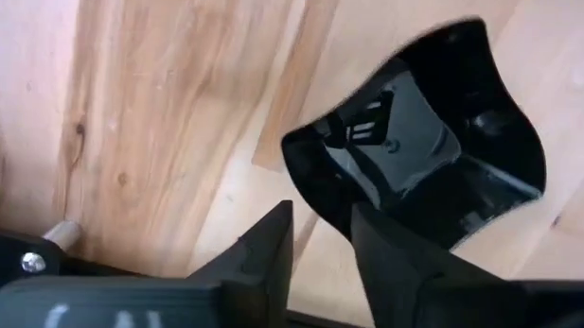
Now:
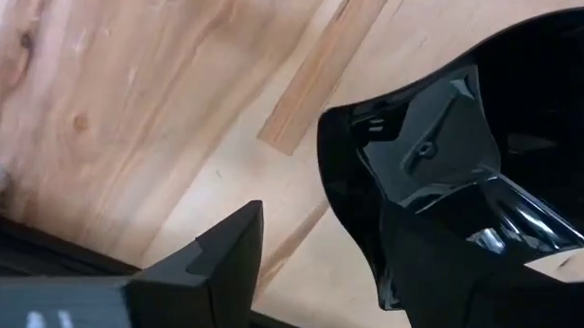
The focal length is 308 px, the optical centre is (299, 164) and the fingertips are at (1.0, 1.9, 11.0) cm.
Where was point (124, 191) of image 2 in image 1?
[162, 224]
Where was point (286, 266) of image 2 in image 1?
[298, 266]
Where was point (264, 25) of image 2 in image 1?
[237, 80]
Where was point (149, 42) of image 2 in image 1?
[159, 111]
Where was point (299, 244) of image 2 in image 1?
[305, 247]
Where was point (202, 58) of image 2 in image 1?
[198, 114]
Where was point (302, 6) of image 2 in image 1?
[261, 60]
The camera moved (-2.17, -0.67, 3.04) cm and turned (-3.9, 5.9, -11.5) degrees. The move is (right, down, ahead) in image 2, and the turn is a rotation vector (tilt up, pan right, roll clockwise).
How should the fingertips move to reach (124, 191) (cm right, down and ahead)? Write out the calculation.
Same point in image 1: (162, 224)
Lens distortion: small
Without the rotation = (162, 224) rotated by (3.9, -5.9, 11.5) degrees = (116, 172)
Shift in y = 172 - 191 = -19 px
Pixels from centre = 172 - 164 = 8 px
Depth = (focal length * move down - pixels from centre * move ahead) / shift = (308 * (-0.67) - 8 * 3.04) / (-19) = (-206.36 - 24.32) / (-19) = -230.68 / (-19) = 12.1 cm
Right of the camera = (x - centre x) * depth / focal length = (124 - 299) * 12.1 / 308 = -6.9 cm
Down from the camera = (y - centre y) * depth / focal length = (191 - 164) * 12.1 / 308 = 1.1 cm
Offset = (right, down, depth) - fingertips = (-6.9, 1.1, 12.1) - (1.0, 1.9, 11.0) = (-7.9, -0.8, 1.1) cm
Would the fingertips close on that exact spot? no
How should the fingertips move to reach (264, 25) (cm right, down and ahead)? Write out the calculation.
Same point in image 1: (237, 80)
Lens distortion: small
Without the rotation = (237, 80) rotated by (3.9, -5.9, 11.5) degrees = (223, 40)
Shift in x = 223 - 264 = -41 px
Pixels from centre = 223 - 299 = -76 px
Depth = (focal length * move right - pixels from centre * move ahead) / shift = (308 * (-2.17) - (-76) * 3.04) / (-41) = (-668.36 - (-231.04)) / (-41) = -437.32 / (-41) = 10.7 cm
Right of the camera = (x - centre x) * depth / focal length = (264 - 299) * 10.7 / 308 = -1.2 cm
Down from the camera = (y - centre y) * depth / focal length = (25 - 164) * 10.7 / 308 = -4.8 cm
Offset = (right, down, depth) - fingertips = (-1.2, -4.8, 10.7) - (1.0, 1.9, 11.0) = (-2.2, -6.7, -0.3) cm
Would the fingertips close on that exact spot? no
